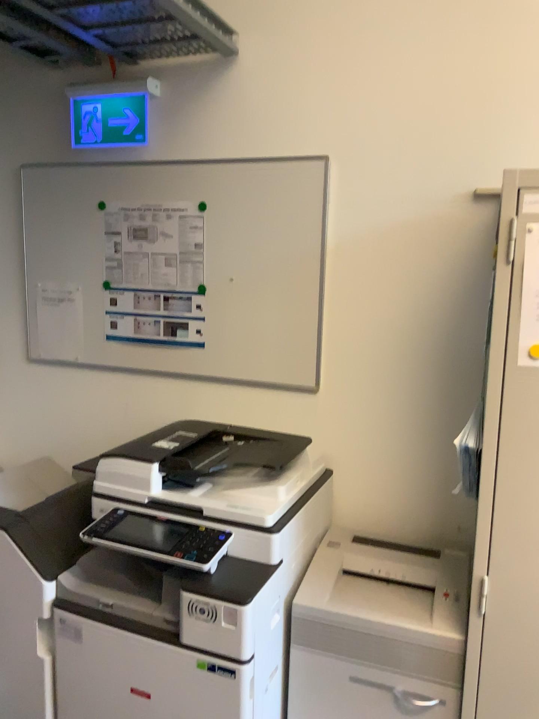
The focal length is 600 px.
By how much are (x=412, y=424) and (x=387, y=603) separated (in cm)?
56

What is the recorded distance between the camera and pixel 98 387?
2.30 meters

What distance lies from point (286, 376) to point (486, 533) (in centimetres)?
85

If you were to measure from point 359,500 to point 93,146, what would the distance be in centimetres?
154

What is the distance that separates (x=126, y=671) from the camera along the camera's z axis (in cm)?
154

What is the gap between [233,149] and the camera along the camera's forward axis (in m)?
1.96

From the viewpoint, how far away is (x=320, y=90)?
1839 millimetres

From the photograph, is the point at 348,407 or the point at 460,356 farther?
the point at 348,407

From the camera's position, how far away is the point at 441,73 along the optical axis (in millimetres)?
1714

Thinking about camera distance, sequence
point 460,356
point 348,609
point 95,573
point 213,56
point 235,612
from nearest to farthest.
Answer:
point 235,612, point 348,609, point 95,573, point 460,356, point 213,56

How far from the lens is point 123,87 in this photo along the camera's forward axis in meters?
2.10

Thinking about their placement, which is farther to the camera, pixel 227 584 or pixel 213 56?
pixel 213 56

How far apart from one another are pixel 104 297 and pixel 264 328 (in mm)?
639

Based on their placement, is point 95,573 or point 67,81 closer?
point 95,573

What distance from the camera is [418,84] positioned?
1.74m

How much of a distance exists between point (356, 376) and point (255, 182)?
71cm

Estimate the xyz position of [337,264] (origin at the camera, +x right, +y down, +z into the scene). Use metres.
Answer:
(0.22, -0.28, 1.90)

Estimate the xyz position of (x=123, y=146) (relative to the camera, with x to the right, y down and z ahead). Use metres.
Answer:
(-0.51, -0.72, 2.09)

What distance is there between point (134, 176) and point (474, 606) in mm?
1692

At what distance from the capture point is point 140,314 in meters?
2.17

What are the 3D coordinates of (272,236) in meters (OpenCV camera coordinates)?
(0.01, -0.38, 1.95)

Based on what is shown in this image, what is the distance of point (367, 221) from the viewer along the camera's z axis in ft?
6.07

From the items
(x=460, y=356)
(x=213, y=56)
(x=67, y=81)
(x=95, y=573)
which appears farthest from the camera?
(x=67, y=81)
